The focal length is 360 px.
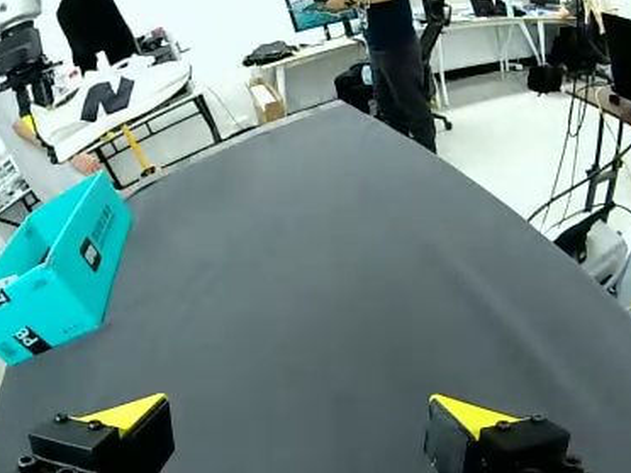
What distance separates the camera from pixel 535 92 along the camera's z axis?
9.434 ft

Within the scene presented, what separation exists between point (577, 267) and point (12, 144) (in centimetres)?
317.9

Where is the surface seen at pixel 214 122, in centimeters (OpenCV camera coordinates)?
(-91.4, -105.8, 309.4)

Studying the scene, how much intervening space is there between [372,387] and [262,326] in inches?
6.62

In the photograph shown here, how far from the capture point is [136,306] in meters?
0.542

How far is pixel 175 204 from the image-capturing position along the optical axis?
82.0 cm

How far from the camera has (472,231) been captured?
1.544 feet

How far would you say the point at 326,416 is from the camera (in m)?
0.318

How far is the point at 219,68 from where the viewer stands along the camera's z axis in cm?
289.2

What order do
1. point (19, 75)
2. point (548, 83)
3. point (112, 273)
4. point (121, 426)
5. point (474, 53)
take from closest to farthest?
point (121, 426) < point (19, 75) < point (112, 273) < point (548, 83) < point (474, 53)

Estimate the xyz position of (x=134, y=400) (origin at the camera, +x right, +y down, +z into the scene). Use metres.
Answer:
(-0.233, 0.209, 0.384)

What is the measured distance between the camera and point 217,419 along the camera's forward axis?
1.119ft

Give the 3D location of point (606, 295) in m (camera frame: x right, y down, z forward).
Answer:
(0.349, 0.061, 0.319)

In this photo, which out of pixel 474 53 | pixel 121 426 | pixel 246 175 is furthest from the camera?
pixel 474 53

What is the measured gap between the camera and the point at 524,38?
3.334m

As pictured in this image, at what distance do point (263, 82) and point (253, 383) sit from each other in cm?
308.8

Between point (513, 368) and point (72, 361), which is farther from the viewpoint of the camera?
point (72, 361)

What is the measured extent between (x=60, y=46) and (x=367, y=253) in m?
3.487

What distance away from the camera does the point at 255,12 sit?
2.705 meters

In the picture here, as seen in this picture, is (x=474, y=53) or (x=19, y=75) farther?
(x=474, y=53)

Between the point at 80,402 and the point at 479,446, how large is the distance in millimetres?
533

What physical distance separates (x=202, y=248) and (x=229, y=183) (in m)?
0.238

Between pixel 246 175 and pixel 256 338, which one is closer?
pixel 256 338
